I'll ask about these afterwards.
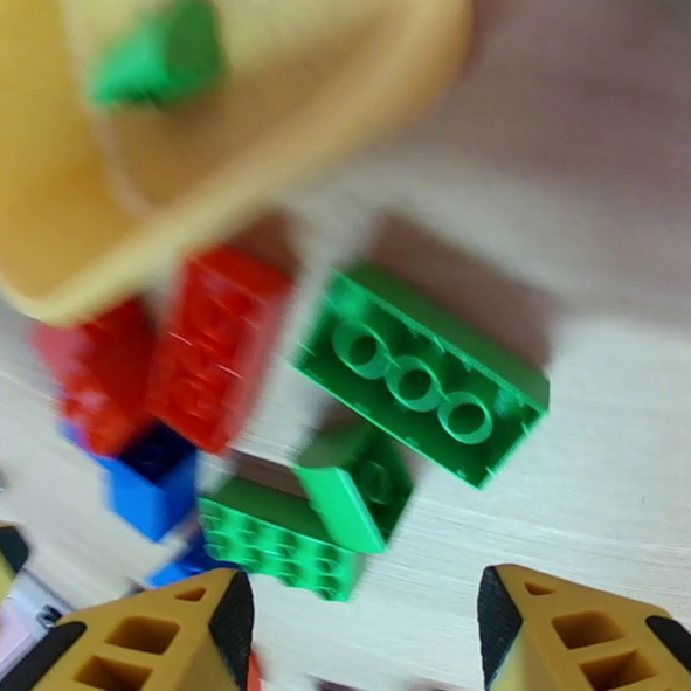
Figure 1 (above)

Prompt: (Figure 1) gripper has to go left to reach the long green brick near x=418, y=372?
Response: No

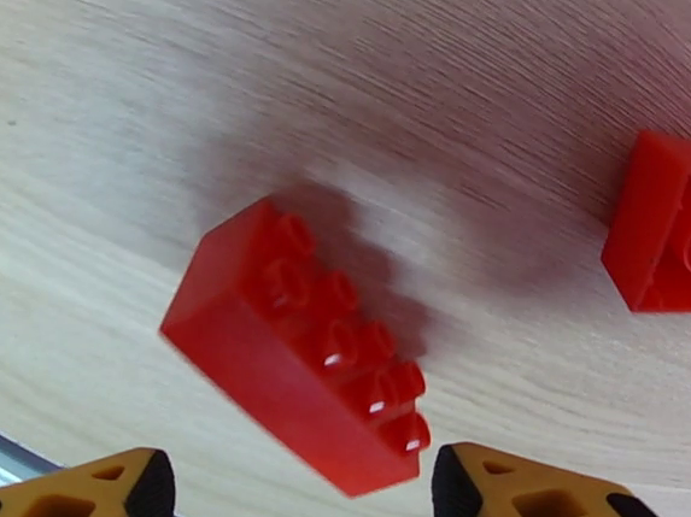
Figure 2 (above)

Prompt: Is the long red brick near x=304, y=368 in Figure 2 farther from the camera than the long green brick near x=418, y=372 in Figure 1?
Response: No

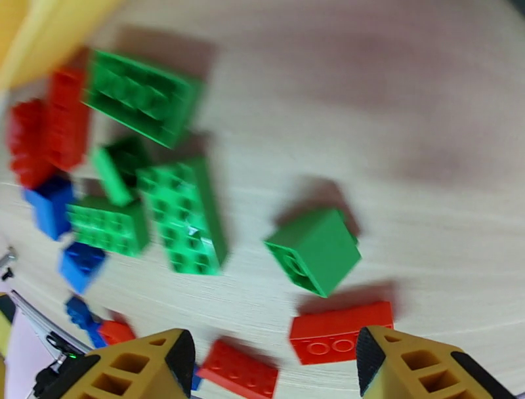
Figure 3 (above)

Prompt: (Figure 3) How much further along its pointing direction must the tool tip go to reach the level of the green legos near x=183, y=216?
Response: Approximately 2.4 inches

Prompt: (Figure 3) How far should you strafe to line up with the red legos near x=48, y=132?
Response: Left: 6.0 inches

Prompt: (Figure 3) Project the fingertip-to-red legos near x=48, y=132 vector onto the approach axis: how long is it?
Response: Approximately 3.3 inches

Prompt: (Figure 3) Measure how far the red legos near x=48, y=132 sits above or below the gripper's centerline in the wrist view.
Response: Up: 2.7 inches

